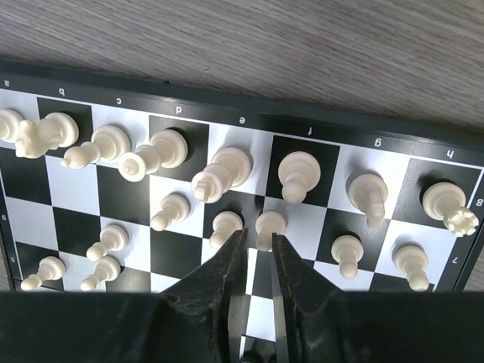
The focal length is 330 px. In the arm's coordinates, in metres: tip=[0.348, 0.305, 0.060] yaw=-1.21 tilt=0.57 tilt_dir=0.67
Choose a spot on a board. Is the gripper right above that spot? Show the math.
Board: at (347, 133)
Going straight down, the gripper lands at: (263, 229)
Gap right in the image ≈ 0.037 m
Gap up in the image ≈ 0.047 m
Image right, in the arm's axes = (cos(yaw), sin(yaw)) = (cos(-1.21), sin(-1.21)) = (0.353, -0.936)
Image up, in the arm's axes = (-sin(yaw), cos(yaw)) = (0.936, 0.353)
Move = gap right × image right + gap up × image up = 0.037 × (0.353, -0.936) + 0.047 × (0.936, 0.353) = (0.057, -0.018) m
Goal = tip + move = (0.348, 0.305) + (0.057, -0.018) = (0.405, 0.287) m
Distance to move = √(0.057² + (-0.018)²) = 0.060 m
Lined up (within 0.02 m)? 0.060 ≥ 0.02, so no
